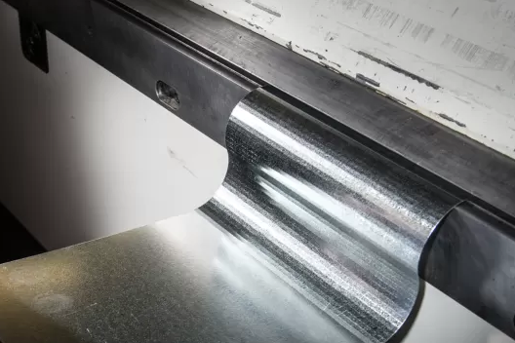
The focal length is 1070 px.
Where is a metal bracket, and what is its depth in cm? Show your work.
Position in the image: (33, 42)
Endpoints: (20, 14), (45, 73)
Span in the image = √((45 - 20)² + (73 - 14)²) = 64 px
True span ≈ 6.4 cm
Distance = focal length × true span / span in the image = 1070 × 6.4 / 64 = 107.0 cm
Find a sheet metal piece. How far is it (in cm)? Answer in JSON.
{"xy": [222, 288], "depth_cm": 77.6}
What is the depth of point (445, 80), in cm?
67.0
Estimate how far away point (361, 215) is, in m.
0.69
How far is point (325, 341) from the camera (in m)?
0.73
